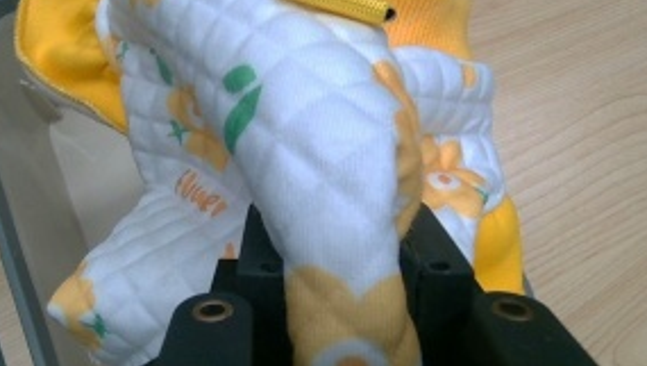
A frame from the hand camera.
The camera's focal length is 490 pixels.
Point (557,233) and point (187,192): which of them is farther from the lens?

Point (557,233).

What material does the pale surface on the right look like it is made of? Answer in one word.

Wood

What distance is there between the point at (314,126) and point (91,198)?

0.255 meters.

Is the point at (314,126) less than 0.11 meters out from the lens? True or false?

True.

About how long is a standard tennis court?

A standard tennis court is about 23.8 metres (78 feet) long.

distance from camera to point (353,80)?

0.080 meters.

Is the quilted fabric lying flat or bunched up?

The quilted fabric is bunched up.

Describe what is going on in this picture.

A black gripper is at a piece of white quilted fabric printed with yellow-orange flowers and green leaves. More of the fabric, along with some plain yellow material, hangs over a pale container with a grey rim. A light wood-grain surface is visible on the right.

